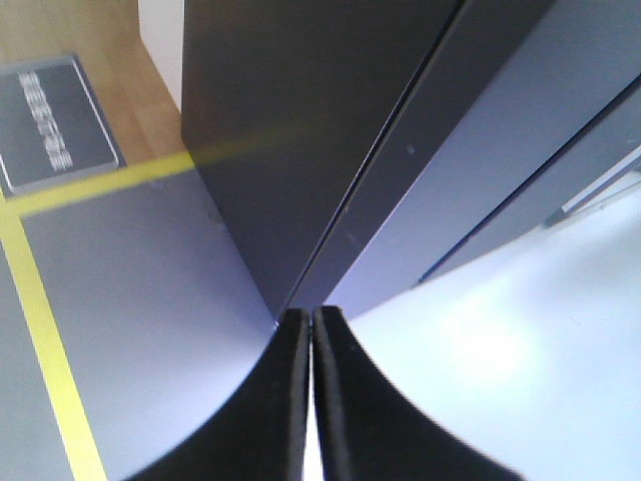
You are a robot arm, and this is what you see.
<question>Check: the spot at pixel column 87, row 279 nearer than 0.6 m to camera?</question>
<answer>No.</answer>
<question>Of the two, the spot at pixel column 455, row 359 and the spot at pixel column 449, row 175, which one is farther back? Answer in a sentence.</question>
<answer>The spot at pixel column 455, row 359 lies farther out.</answer>
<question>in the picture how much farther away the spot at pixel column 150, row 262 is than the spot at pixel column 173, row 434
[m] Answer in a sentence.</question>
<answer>The gap is 0.17 m.</answer>
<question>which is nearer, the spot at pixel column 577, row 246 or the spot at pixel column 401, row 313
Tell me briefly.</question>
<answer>The spot at pixel column 401, row 313, it seems.</answer>
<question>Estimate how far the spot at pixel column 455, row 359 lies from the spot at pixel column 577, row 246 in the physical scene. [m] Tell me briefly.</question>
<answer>About 0.60 m.</answer>
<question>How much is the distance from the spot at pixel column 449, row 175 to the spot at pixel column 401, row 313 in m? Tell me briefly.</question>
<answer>roughly 0.75 m</answer>
